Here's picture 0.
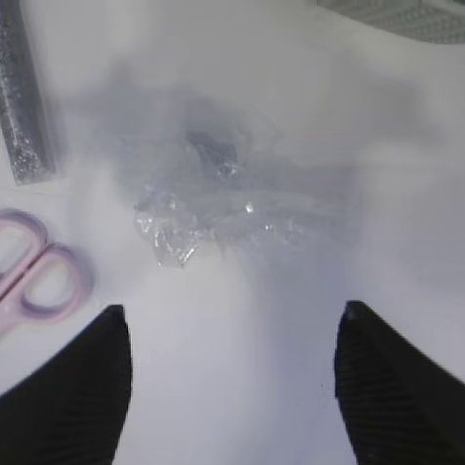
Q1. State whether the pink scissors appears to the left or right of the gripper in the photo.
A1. left

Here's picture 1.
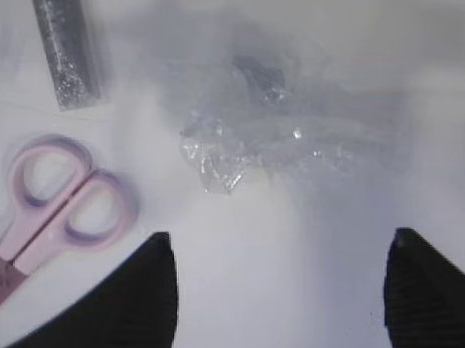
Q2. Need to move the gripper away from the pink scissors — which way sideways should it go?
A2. right

